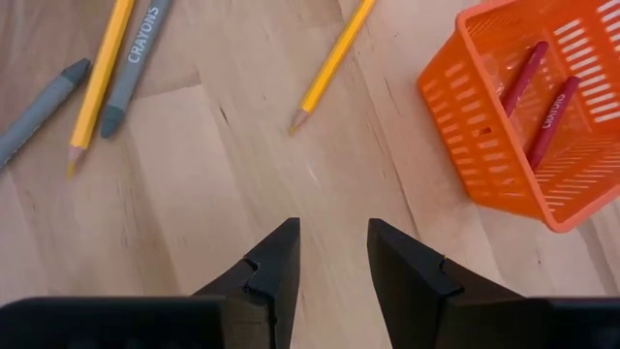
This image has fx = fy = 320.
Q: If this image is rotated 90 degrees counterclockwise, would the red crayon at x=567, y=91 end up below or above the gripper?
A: Above.
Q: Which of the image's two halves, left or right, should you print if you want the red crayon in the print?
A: Right.
